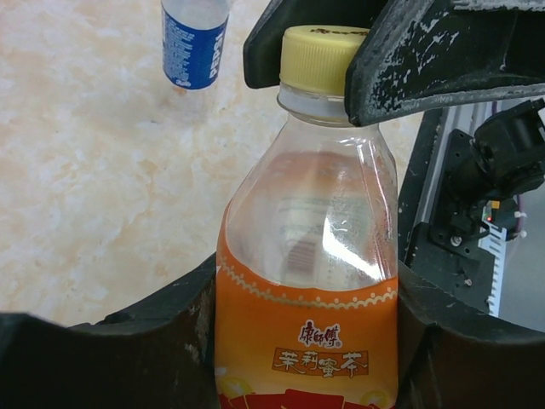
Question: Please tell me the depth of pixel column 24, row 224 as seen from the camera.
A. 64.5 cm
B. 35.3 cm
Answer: B

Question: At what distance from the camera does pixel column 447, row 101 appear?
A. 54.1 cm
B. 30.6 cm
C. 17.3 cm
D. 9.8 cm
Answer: D

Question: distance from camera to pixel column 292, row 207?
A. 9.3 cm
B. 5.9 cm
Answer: A

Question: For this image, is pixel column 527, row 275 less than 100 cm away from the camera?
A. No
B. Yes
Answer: B

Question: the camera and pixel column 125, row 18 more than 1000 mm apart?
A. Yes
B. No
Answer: B

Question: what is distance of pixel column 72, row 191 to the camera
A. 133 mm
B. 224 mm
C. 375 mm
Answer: C

